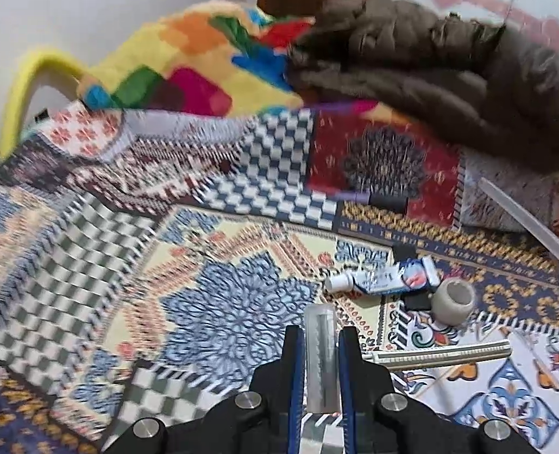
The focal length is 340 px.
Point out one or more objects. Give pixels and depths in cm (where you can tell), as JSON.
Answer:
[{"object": "pen", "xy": [389, 202], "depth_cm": 36.7}, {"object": "tape roll", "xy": [453, 303], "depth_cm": 24.2}, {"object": "patterned bedspread", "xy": [214, 295], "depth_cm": 26.8}, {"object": "cream stick", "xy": [443, 354], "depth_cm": 10.6}, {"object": "toothpaste tube", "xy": [383, 278], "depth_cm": 26.8}, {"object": "clear plastic tube", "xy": [321, 365]}]

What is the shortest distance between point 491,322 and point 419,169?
22.3cm

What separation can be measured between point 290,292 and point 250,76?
0.428 m

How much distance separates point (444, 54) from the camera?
363 millimetres

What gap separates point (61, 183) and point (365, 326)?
40.3 centimetres

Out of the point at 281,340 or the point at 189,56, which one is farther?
the point at 189,56

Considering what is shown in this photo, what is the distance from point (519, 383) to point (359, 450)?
247 millimetres

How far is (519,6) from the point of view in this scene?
129.5 cm

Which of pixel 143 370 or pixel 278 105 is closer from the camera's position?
pixel 143 370

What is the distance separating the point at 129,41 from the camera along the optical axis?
1.849 ft

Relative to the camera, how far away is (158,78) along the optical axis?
515mm

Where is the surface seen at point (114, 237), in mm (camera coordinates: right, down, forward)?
(-169, 7, 312)

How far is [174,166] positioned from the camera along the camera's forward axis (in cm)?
41.6

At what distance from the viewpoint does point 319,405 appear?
0.102m

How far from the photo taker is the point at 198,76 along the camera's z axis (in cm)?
53.1

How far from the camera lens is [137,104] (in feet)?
1.617

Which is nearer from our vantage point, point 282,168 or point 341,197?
point 341,197

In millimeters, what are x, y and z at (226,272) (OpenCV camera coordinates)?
(-46, 39, 285)
